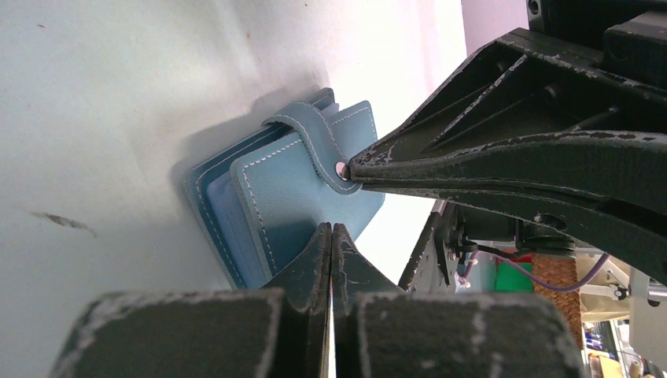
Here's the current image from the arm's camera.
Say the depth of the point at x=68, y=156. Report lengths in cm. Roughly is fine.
Somewhere near 9 centimeters.

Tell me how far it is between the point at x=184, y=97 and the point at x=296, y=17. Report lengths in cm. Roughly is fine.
I'd say 8 centimeters.

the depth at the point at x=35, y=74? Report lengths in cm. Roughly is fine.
Its depth is about 8 centimeters.

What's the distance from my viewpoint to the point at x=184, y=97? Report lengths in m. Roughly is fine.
Depth: 0.11 meters.

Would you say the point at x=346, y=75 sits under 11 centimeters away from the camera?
Nope.

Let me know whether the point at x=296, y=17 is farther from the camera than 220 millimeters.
Nope.

